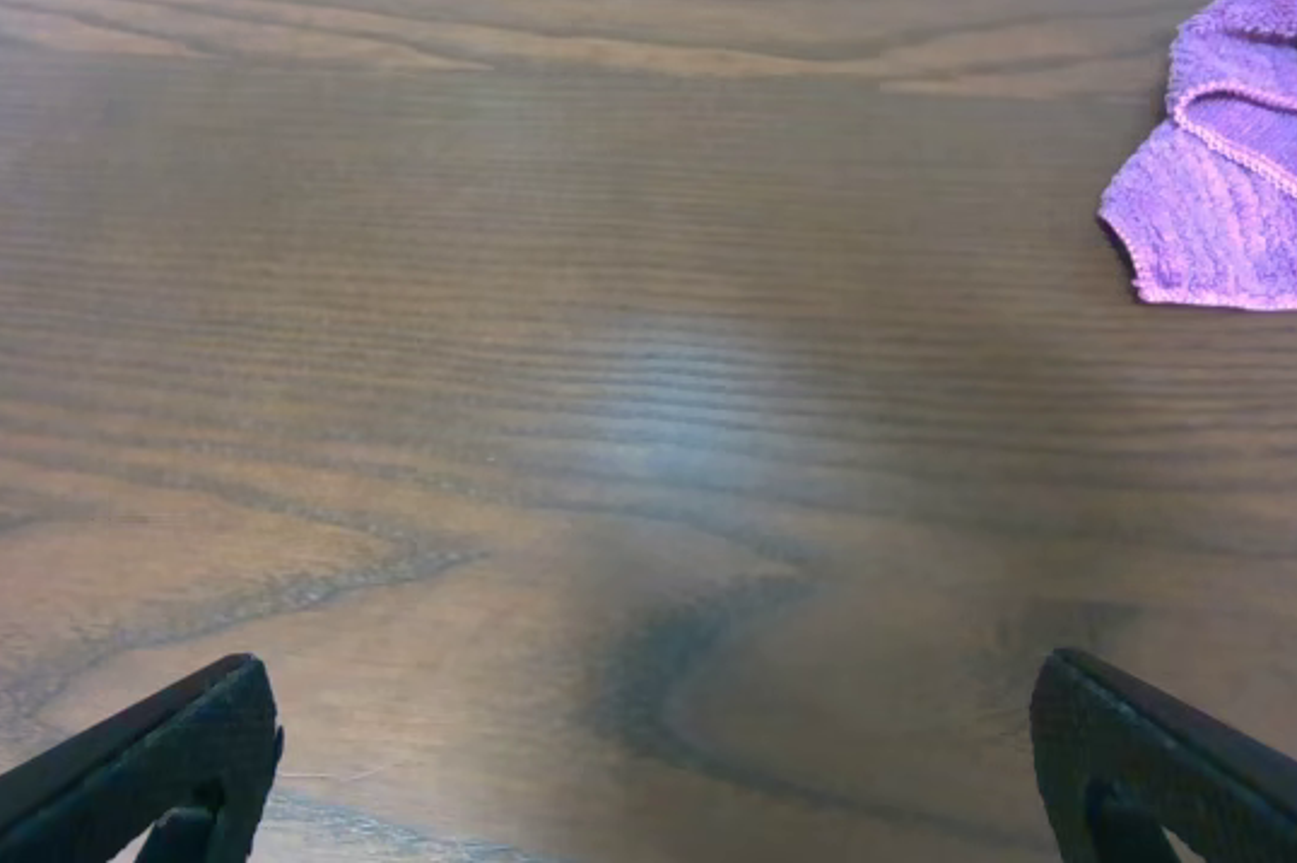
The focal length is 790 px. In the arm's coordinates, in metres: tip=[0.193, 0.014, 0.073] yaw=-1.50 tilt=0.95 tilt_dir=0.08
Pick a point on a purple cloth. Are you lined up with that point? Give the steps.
Purple cloth: pixel (1262, 201)
Where the gripper would land, going straight down: (647, 783)
Error right in the picture ≈ 0.187 m
Error up in the picture ≈ 0.161 m
Picture right, in the arm's axes = (cos(yaw), sin(yaw)) = (cos(-1.50), sin(-1.50)) = (0.071, -0.997)
Picture up, in the arm's axes = (-sin(yaw), cos(yaw)) = (0.997, 0.071)
Move = error right × picture right + error up × picture up = 0.187 × (0.071, -0.997) + 0.161 × (0.997, 0.071) = (0.174, -0.175) m
New position = tip + move = (0.193, 0.014) + (0.174, -0.175) = (0.367, -0.161) m
Length of the move = √(0.174² + (-0.175)²) = 0.247 m
Lined up (within 0.02 m)? 0.247 ≥ 0.02, so no
